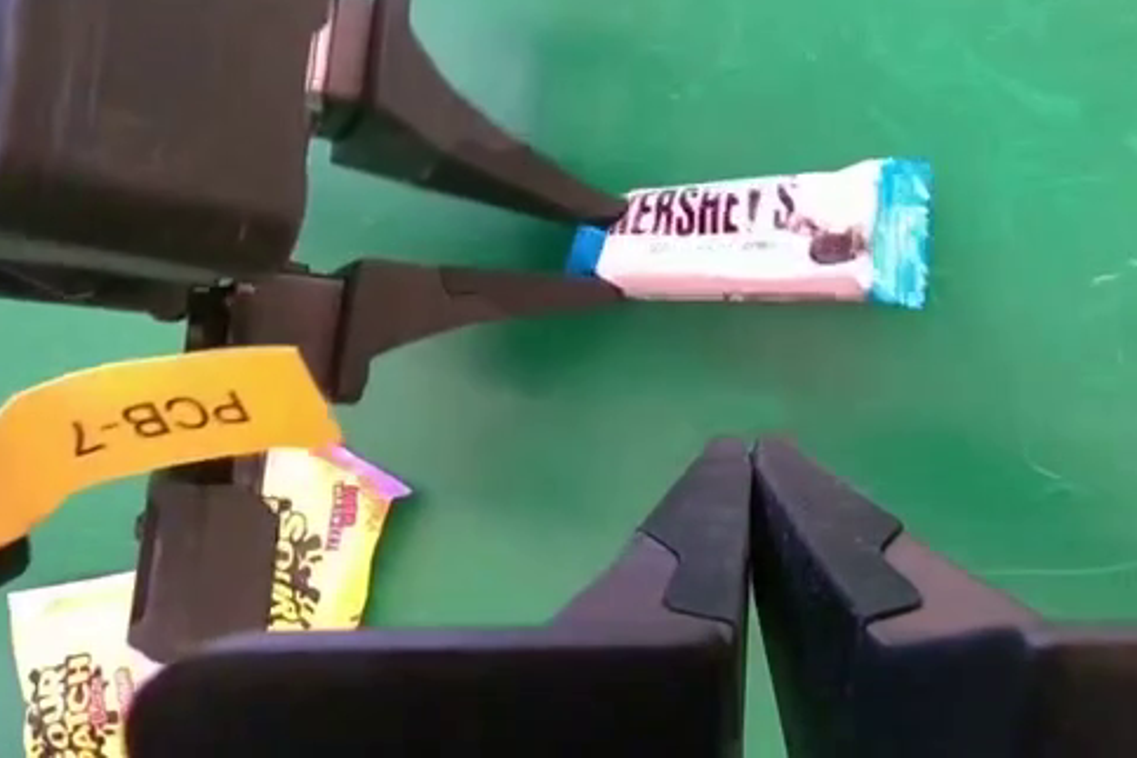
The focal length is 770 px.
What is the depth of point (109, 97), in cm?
10.0
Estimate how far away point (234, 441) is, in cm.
13.0
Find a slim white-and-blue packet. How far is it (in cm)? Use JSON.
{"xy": [815, 236], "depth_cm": 18.2}
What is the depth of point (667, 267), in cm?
19.5
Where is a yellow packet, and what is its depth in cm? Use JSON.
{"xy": [83, 672], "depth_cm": 25.0}
